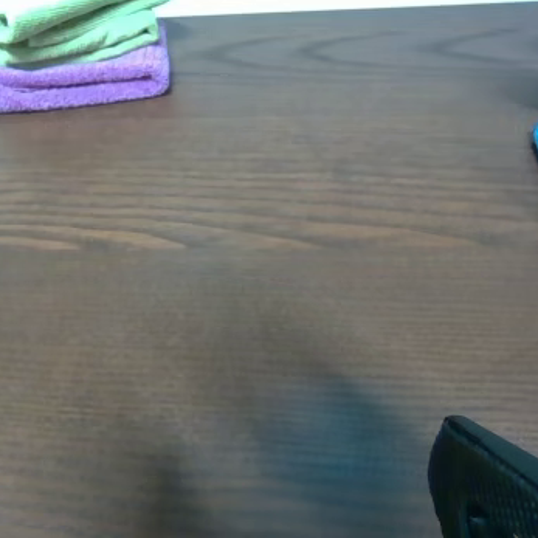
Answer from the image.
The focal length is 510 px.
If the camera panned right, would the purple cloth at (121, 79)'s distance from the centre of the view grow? Yes.
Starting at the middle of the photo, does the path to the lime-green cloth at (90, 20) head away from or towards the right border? Away from.
